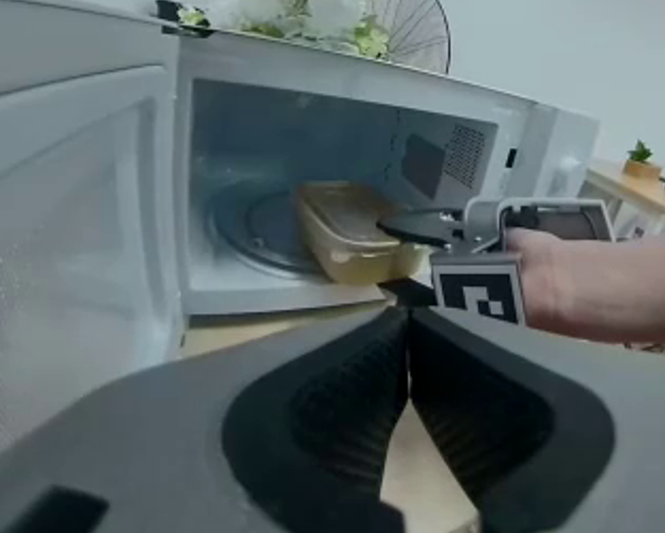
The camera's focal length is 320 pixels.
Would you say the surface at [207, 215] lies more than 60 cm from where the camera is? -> No.
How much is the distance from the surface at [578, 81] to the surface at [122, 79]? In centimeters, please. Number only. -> 238.0
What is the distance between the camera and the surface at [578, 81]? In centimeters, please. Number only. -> 143.8
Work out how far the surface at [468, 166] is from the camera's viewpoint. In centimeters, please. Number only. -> 33.4
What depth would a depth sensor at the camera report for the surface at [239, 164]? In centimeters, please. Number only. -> 49.2
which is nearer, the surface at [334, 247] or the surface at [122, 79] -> surface at [122, 79]
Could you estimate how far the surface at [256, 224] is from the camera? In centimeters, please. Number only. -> 40.0
